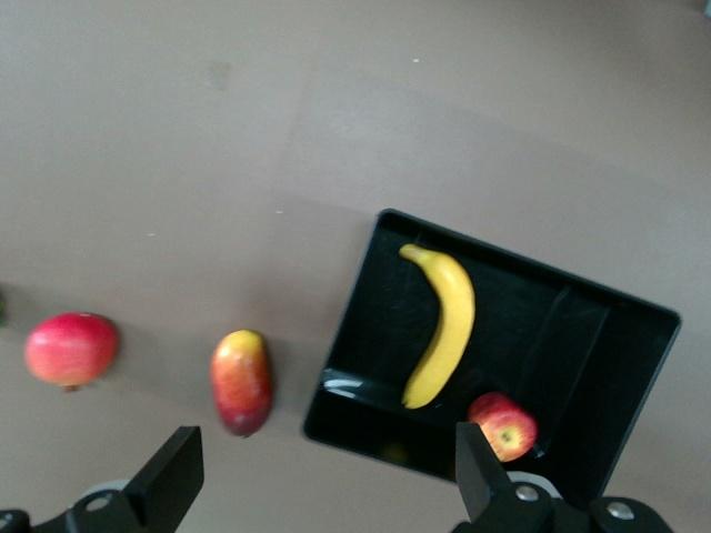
- I'd like the distance from the camera to the round red pomegranate. Reply in plain English. Don't guess: give 'null' if it isn't shown.
- About 437 mm from the camera.
